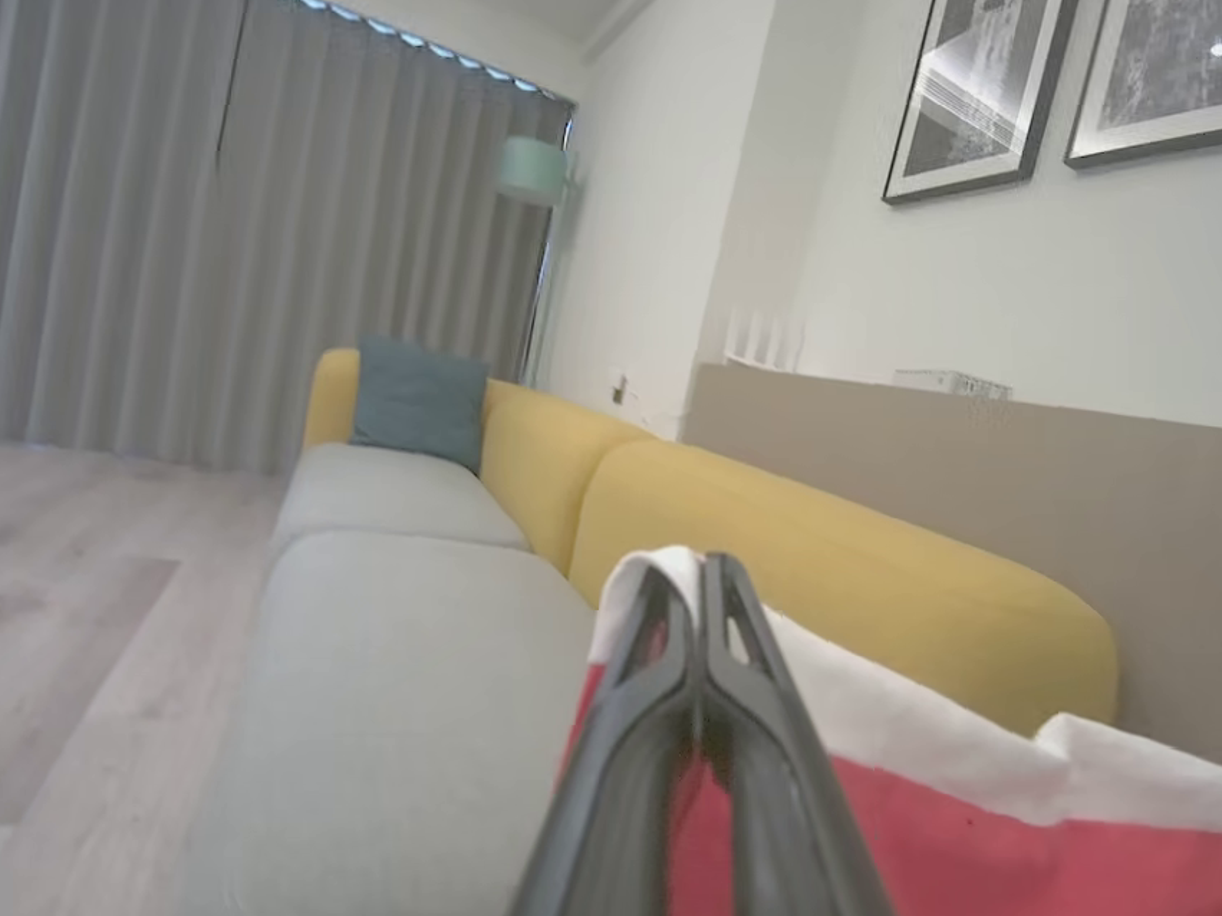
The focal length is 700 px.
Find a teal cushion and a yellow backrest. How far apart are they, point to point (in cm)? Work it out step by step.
Teal cushion: pixel (420, 398), depth ≈ 258.6 cm
Yellow backrest: pixel (849, 569), depth ≈ 85.4 cm
Offset across the image ≈ 129.1 cm
Depth offset = 258.6 - 85.4 = 173.2 cm
Straight-line distance = √(offset across the image² + depth offset²) = √(129.1² + 173.2²) = 216.0 cm
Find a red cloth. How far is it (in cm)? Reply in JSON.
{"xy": [1034, 900], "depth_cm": 20.4}
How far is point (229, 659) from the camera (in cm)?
151.6
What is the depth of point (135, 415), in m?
3.002
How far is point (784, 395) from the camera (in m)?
1.553
